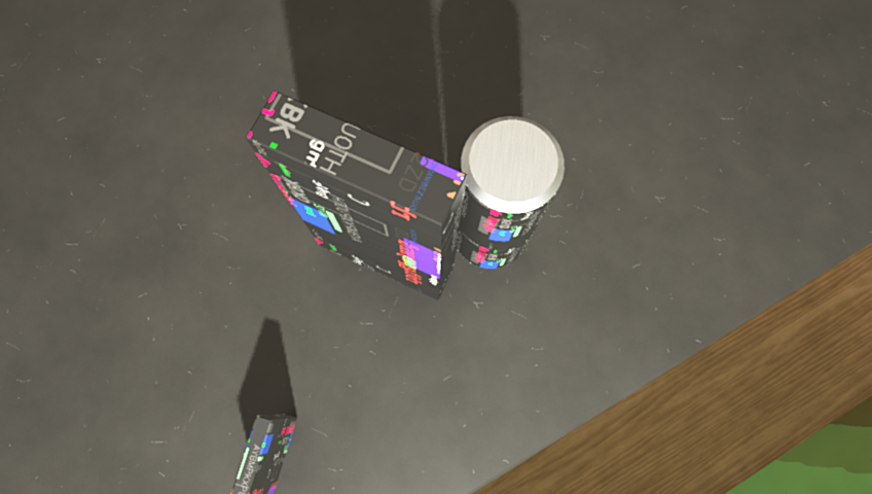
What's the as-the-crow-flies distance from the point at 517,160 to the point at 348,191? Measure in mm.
about 92 mm
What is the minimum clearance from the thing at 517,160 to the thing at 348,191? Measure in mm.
about 10 mm
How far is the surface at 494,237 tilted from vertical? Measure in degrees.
about 0°
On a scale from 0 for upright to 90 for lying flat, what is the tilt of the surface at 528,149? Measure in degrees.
about 90°
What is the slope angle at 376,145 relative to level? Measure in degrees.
about 0°
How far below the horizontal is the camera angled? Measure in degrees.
about 75°
